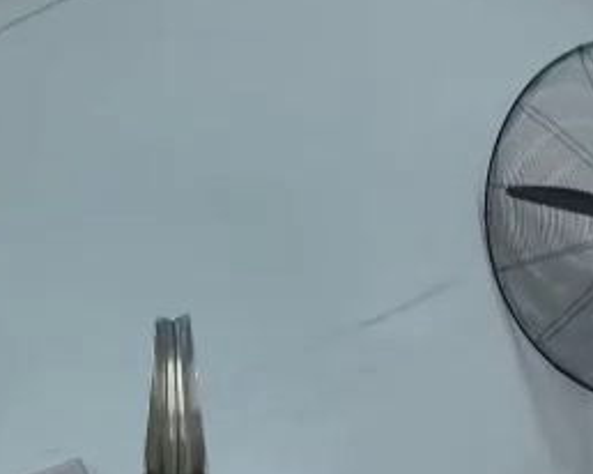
Checking: how far is the spot at pixel (141, 208) from the spot at pixel (109, 240), in inches? No need to be exact. Just the number.
Answer: 4
Estimate how far from the lens the spot at pixel (90, 330) is. Answer in inches. No need to be exact. Just the number.
Answer: 24
What's the camera depth reading for the spot at pixel (88, 242), in inches? No need to be exact. Just the number.
Answer: 25
Does the spot at pixel (109, 240) sit beyond the 10 inches mark from the camera? Write 1 for yes and 0 for no.
Answer: 1
Please tell me the depth of the spot at pixel (141, 208) as seen from the camera. Answer in inches. No need to be exact. Just the number.
Answer: 27
